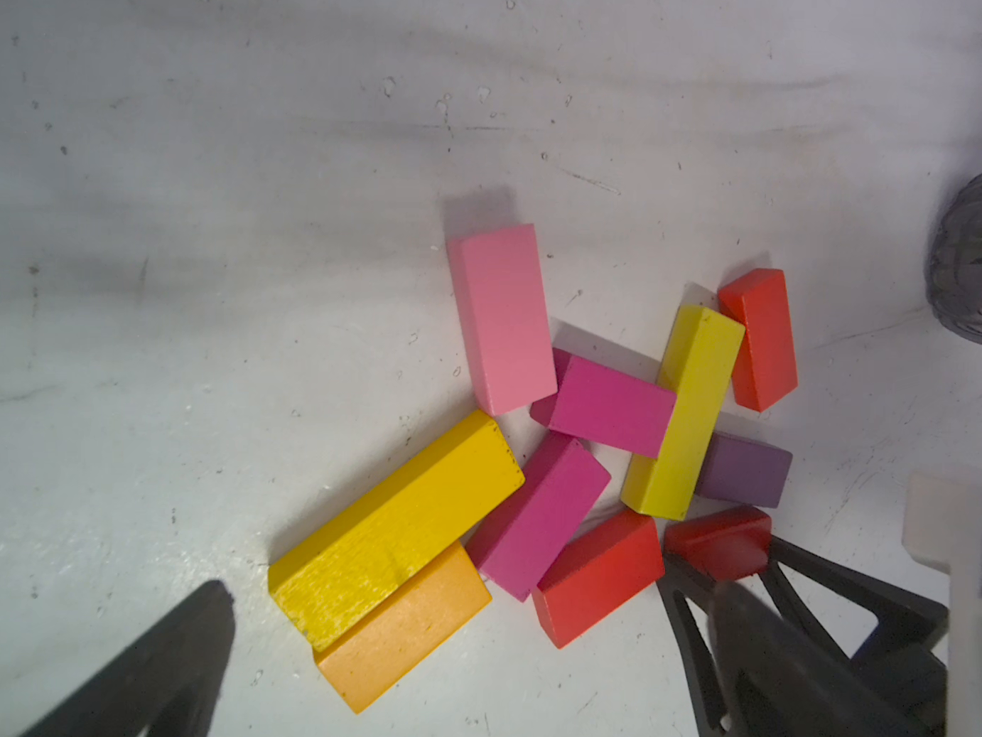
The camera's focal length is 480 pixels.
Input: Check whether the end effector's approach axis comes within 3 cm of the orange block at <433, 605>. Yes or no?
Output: No.
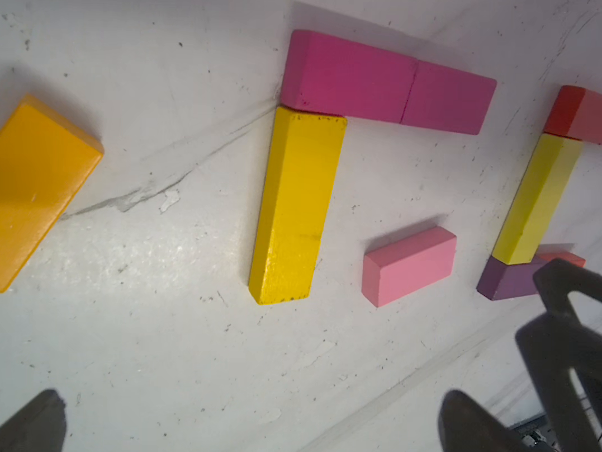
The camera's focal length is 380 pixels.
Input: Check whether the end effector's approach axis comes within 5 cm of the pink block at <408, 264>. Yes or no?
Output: No.
